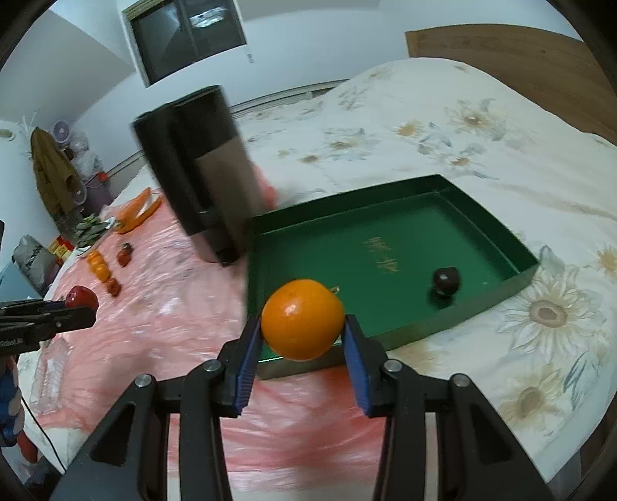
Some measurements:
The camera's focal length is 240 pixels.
camera range to the green tray located at x=479, y=211: 24 centimeters
the small dark fruit located at x=446, y=280 or pixel x=350, y=59 nearer camera: the small dark fruit located at x=446, y=280
pixel x=268, y=444 vs pixel x=231, y=338 closest: pixel x=268, y=444
depth at pixel x=364, y=97: 70 centimeters
pixel x=179, y=342 distance from lens: 22 centimeters
lens-to-pixel x=286, y=296 distance: 11 centimeters
